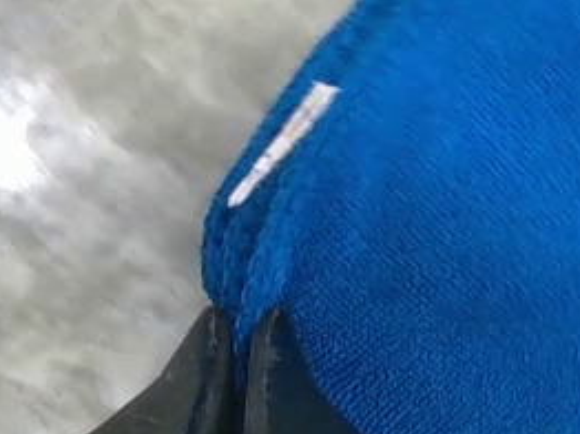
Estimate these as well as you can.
[request] Is the camera closer to the spot at pixel (x=231, y=412) than to the spot at pixel (x=443, y=207)?
(A) Yes
(B) No
[reply] (A) Yes
[request] Please give distance of the spot at pixel (x=231, y=412) from the spot at pixel (x=448, y=71).
(A) 3.8cm
(B) 6.7cm
(C) 11.6cm
(D) 20.3cm
[reply] (B) 6.7cm
[request] Find the depth of the spot at pixel (x=448, y=71).
(A) 27.8cm
(B) 19.6cm
(C) 13.9cm
(D) 39.4cm
[reply] (C) 13.9cm
[request] depth from camera for the spot at pixel (x=558, y=399)
(A) 21.6cm
(B) 30.4cm
(C) 15.4cm
(D) 42.7cm
[reply] (C) 15.4cm
[request] For this image, determine the depth of the spot at pixel (x=552, y=317).
(A) 3.9cm
(B) 7.6cm
(C) 2.0cm
(D) 15.0cm
[reply] (D) 15.0cm
[request] How long would a straight line from the spot at pixel (x=395, y=200) to the spot at pixel (x=558, y=399) be?
(A) 8.5cm
(B) 4.7cm
[reply] (B) 4.7cm
